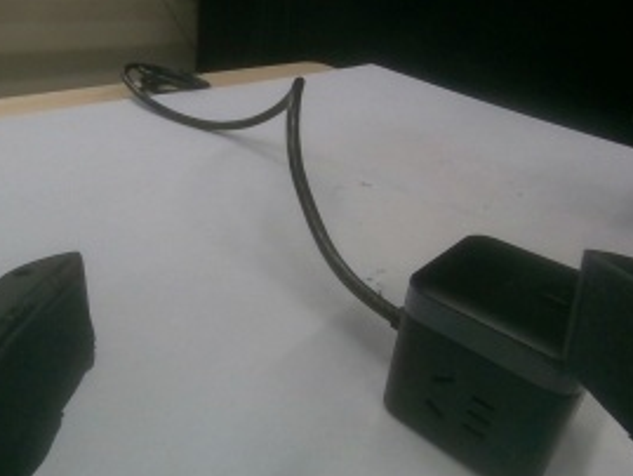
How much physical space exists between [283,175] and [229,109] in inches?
5.18

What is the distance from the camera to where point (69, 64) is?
4.816ft

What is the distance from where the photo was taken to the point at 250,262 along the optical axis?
0.27 m

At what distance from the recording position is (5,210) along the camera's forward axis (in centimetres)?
26.6

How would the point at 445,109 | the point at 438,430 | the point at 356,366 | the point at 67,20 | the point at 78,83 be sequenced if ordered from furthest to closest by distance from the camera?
the point at 78,83
the point at 67,20
the point at 445,109
the point at 356,366
the point at 438,430

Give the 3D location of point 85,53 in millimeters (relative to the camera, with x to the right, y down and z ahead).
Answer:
(-700, -561, 1495)

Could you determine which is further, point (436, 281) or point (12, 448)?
point (436, 281)

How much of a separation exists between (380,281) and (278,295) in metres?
0.06

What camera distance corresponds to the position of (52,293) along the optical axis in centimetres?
7.4

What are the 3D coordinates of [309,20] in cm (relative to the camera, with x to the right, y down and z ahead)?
(-1.9, -52.8, 123.8)

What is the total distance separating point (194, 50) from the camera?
1785mm

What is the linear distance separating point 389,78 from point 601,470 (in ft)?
1.75

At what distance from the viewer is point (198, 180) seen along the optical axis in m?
0.33

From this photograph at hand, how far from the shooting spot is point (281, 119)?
456 millimetres

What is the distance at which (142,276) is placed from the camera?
0.24 meters

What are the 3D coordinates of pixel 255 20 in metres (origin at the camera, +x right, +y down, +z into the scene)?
(-0.173, -0.609, 1.416)

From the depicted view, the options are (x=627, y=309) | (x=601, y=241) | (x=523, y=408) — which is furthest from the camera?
(x=601, y=241)

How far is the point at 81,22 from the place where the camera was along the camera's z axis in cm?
144.3

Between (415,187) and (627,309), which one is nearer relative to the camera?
(627,309)

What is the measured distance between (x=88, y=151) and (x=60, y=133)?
0.04 m

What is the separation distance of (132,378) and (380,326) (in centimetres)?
11.3

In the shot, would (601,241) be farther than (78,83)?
No

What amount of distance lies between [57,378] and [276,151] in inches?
13.13
